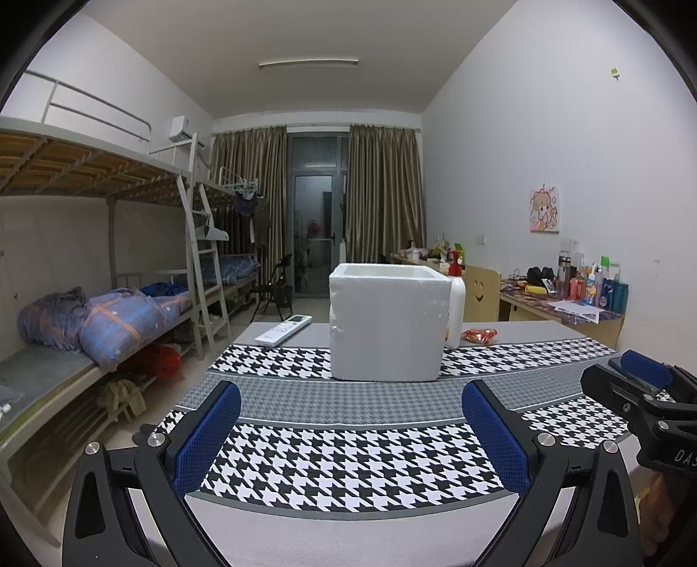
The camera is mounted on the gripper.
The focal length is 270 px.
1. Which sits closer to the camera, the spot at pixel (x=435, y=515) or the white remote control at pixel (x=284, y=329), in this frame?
The spot at pixel (x=435, y=515)
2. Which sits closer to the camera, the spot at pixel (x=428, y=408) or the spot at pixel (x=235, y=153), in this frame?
The spot at pixel (x=428, y=408)
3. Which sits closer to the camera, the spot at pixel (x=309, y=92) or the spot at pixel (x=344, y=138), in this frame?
The spot at pixel (x=309, y=92)
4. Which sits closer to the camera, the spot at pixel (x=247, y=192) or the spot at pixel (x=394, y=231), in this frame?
The spot at pixel (x=247, y=192)
